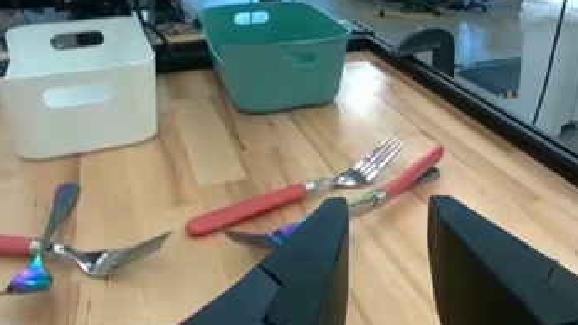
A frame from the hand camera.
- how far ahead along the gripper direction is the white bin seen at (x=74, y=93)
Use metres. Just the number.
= 0.358
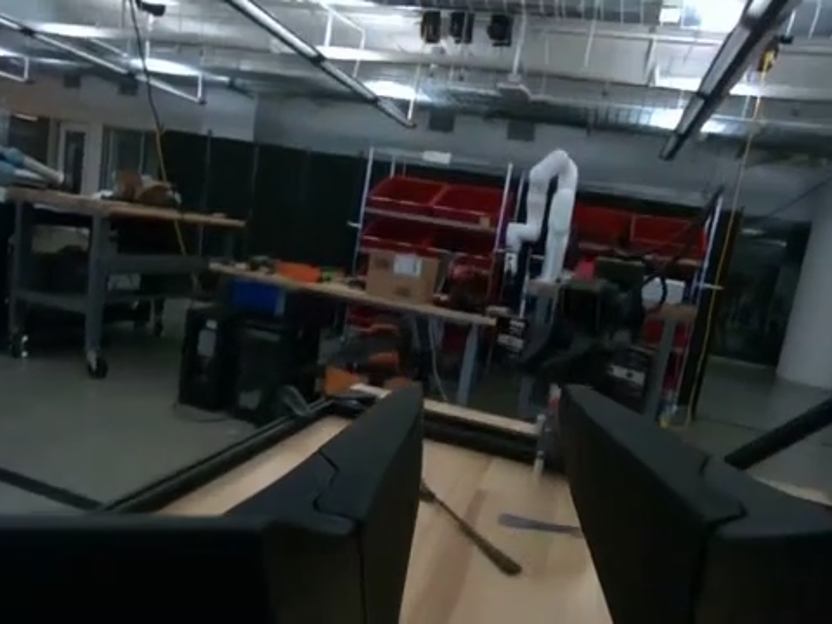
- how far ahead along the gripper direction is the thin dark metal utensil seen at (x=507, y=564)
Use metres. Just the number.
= 0.303
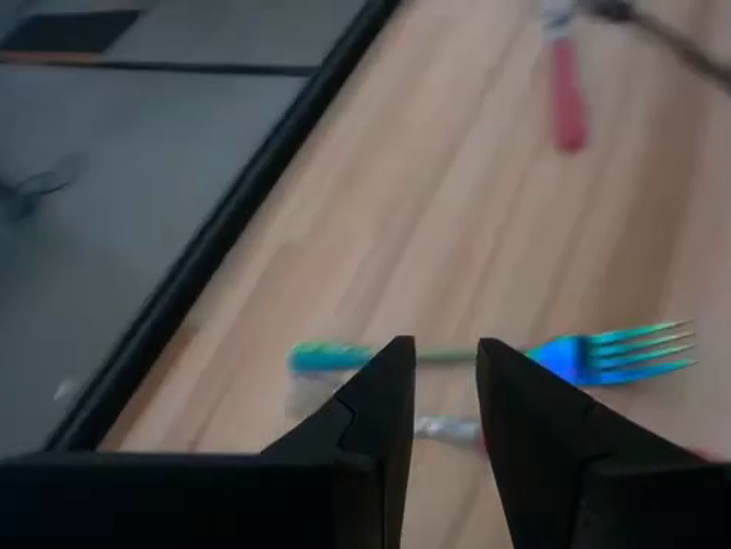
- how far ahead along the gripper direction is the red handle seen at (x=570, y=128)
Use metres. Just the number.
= 0.229
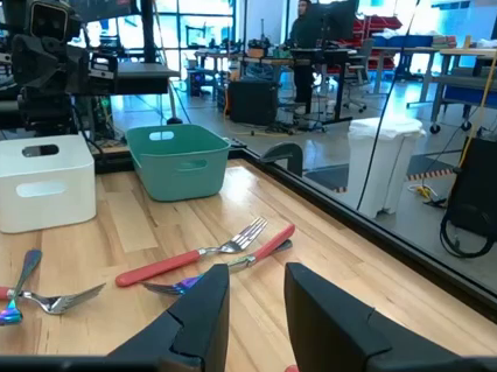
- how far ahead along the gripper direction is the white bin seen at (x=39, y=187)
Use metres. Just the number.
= 0.360
